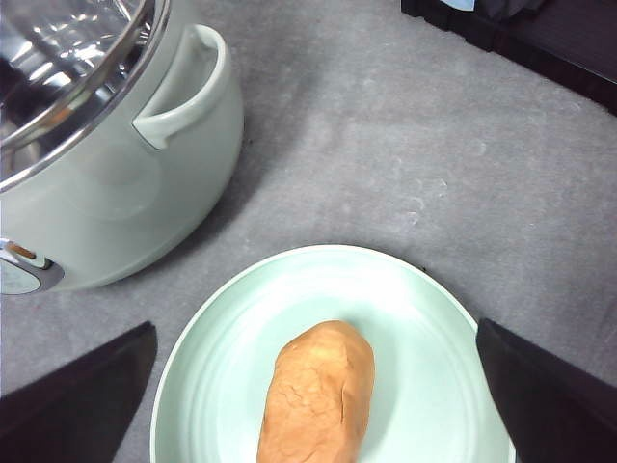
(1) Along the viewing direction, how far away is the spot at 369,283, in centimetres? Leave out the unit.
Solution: 28.2
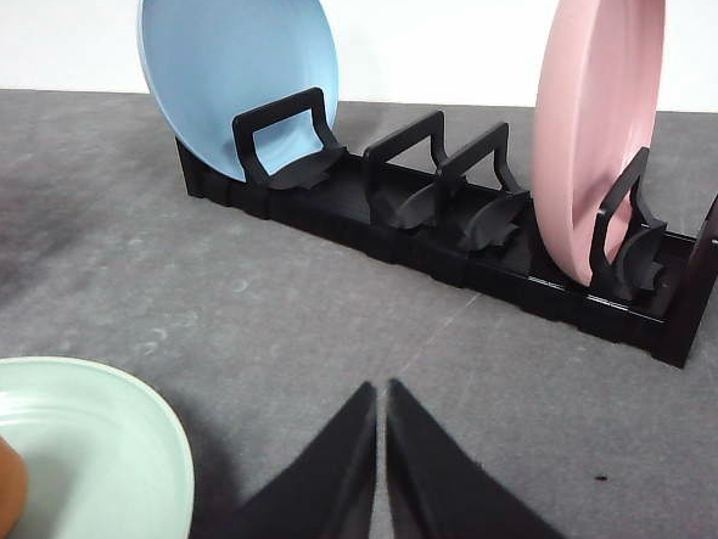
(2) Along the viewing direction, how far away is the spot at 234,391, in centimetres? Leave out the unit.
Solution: 29.2
